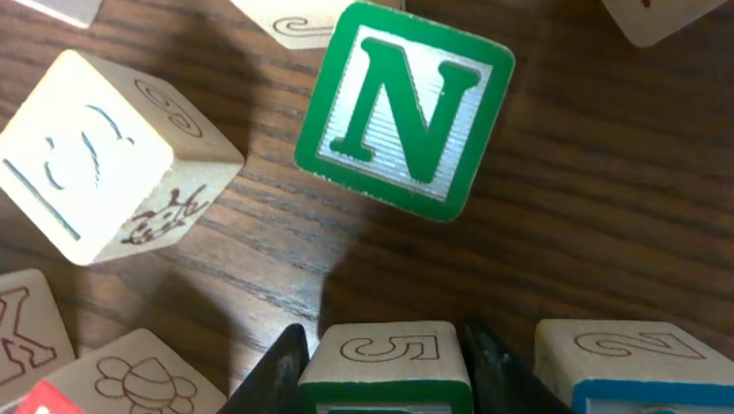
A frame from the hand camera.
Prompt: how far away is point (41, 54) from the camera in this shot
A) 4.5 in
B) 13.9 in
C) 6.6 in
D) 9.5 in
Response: A

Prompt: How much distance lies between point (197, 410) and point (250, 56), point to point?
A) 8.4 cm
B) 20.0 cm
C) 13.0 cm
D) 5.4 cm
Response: A

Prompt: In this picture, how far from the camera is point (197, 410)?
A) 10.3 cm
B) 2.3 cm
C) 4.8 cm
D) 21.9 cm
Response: A

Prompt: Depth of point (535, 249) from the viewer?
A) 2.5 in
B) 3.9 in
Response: B

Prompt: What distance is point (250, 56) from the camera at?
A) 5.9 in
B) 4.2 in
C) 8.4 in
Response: B

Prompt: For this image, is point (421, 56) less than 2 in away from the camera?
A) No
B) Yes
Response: A

